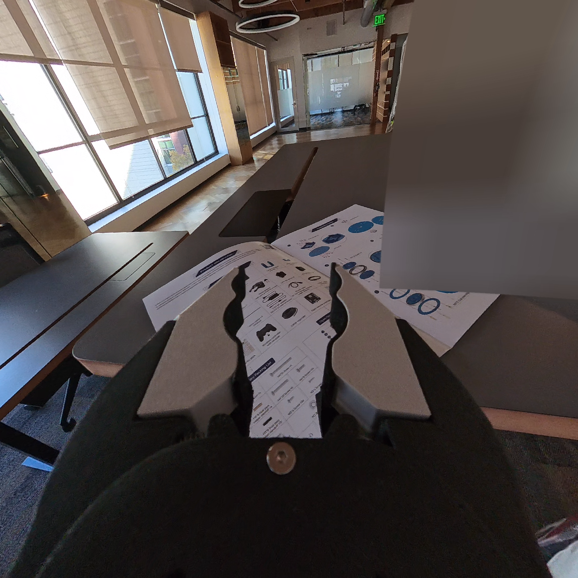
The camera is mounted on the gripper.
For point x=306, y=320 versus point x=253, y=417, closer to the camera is point x=253, y=417.
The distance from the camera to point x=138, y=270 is 124.7 cm.
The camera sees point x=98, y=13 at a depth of 304.0 cm.
